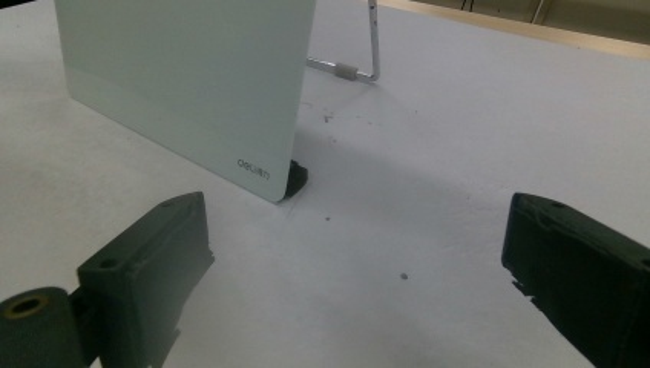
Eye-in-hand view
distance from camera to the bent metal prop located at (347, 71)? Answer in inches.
10.6 in
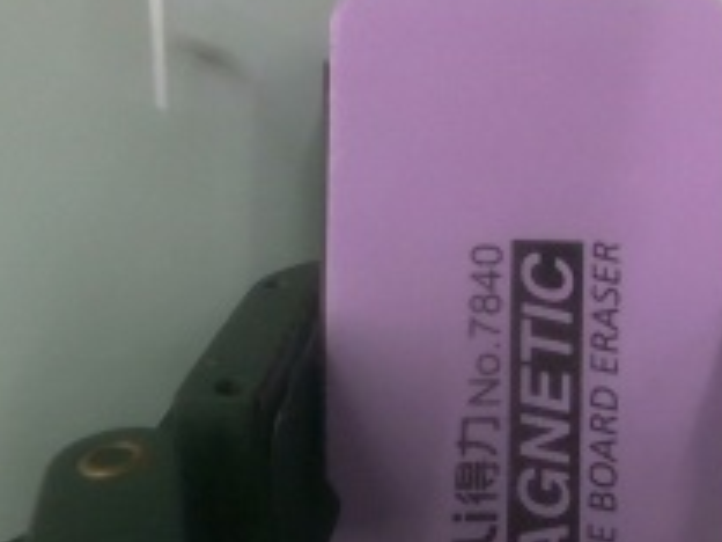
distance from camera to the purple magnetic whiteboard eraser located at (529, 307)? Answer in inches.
3.1 in
